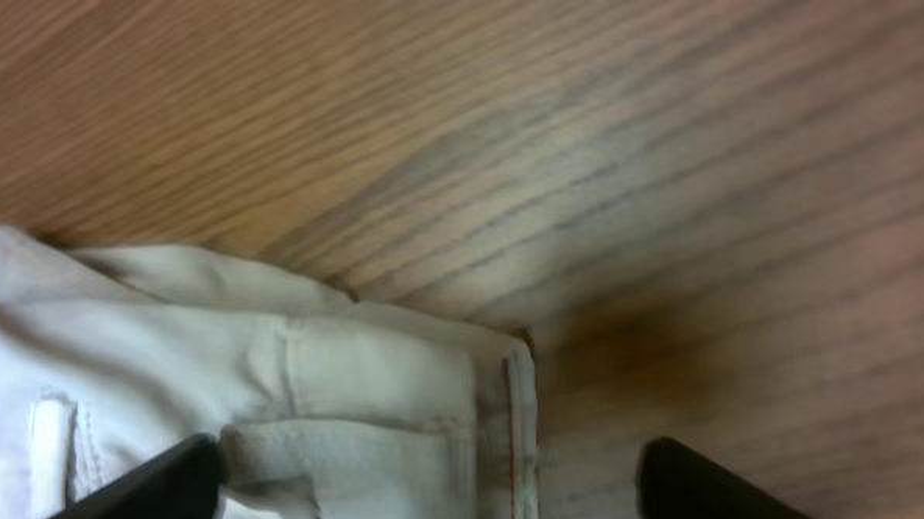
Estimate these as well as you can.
left or right the cloth near <117, 349> = left
axial distance tip to the cloth near <117, 349> = 0.06 meters
